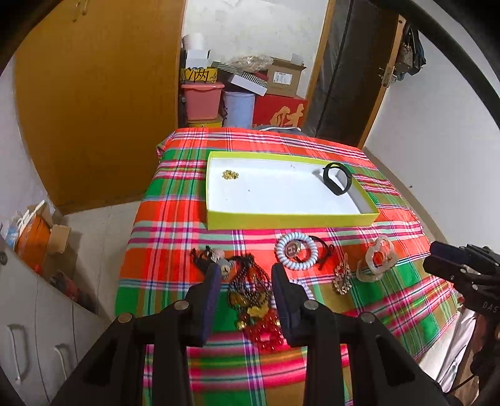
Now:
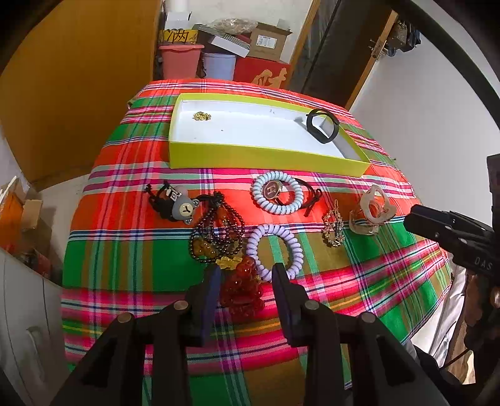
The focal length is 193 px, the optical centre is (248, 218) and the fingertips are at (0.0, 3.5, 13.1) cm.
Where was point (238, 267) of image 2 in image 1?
[265, 316]
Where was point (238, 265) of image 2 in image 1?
[265, 314]
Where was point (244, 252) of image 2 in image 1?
[269, 302]
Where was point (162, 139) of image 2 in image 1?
[198, 199]
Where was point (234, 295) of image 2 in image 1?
[261, 334]
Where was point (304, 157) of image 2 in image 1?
[320, 218]
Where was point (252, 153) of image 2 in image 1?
[276, 218]
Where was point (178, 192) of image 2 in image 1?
[217, 255]
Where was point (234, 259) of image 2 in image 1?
[262, 309]
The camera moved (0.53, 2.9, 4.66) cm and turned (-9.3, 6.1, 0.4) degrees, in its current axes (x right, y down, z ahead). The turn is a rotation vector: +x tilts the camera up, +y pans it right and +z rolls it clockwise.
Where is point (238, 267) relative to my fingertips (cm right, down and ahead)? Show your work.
Same point in image 1: (265, 316)
Lens distortion: too large to triangulate
Depth by eye ≈ 12.4 cm
Right of the camera ≈ -0.6 cm
Down from the camera ≈ 3.3 cm
Offset = (right, down, depth) - fingertips = (-0.6, 3.3, 12.4) - (0.0, 3.5, 13.1) = (-0.6, -0.2, -0.7) cm
If I closed now, would that point be between the fingertips? yes
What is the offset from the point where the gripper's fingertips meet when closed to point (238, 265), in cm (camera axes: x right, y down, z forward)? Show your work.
Same point in image 1: (265, 314)
Lens distortion: too large to triangulate
Depth by eye ≈ 12.5 cm
Right of the camera = (x - centre x) × depth / focal length = (238 - 248) × 12.5 / 193 = -0.6 cm
Down from the camera = (y - centre y) × depth / focal length = (265 - 218) × 12.5 / 193 = 3.0 cm
Offset = (right, down, depth) - fingertips = (-0.6, 3.0, 12.5) - (0.0, 3.5, 13.1) = (-0.6, -0.5, -0.6) cm
If I closed now, would that point be between the fingertips? yes
